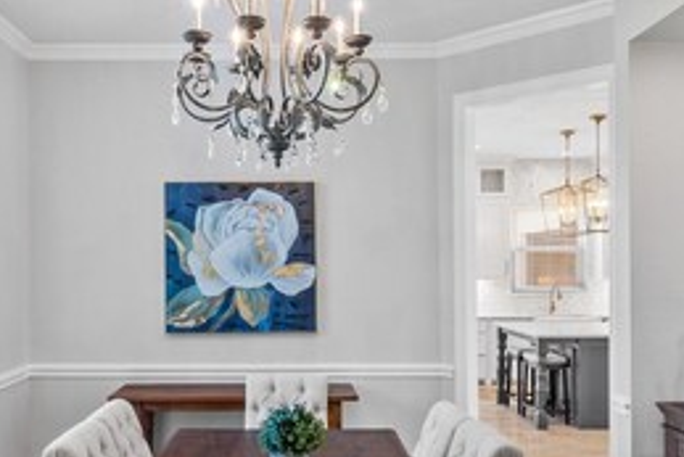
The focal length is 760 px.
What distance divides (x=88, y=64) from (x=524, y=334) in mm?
4699

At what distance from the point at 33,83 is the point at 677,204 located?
3860mm

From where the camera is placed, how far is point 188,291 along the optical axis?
16.0 ft

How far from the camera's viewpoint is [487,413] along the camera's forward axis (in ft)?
25.9

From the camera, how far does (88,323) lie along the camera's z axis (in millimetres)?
4844

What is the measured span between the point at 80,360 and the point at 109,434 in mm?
2197

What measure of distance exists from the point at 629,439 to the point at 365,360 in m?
1.77

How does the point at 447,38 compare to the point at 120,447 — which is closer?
the point at 120,447

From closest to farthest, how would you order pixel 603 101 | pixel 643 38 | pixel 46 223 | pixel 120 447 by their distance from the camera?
pixel 120 447, pixel 643 38, pixel 46 223, pixel 603 101

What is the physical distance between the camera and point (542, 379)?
7.29m

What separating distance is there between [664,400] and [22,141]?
3.92 metres

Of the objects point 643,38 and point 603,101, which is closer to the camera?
point 643,38

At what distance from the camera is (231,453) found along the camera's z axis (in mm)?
3050

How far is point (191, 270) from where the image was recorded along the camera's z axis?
489cm

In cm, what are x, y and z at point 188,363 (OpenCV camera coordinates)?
(-101, 89, 487)

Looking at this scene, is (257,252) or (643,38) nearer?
(643,38)

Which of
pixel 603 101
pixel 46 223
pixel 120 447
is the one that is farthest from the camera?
pixel 603 101

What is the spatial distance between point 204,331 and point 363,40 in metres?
2.98

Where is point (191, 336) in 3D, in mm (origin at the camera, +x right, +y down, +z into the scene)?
(-996, 715, 4892)

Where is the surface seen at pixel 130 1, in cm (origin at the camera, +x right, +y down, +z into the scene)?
(-115, -121, 408)

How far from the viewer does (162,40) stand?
4.81 metres

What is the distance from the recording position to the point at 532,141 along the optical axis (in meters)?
8.84

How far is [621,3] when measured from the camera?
3851 mm
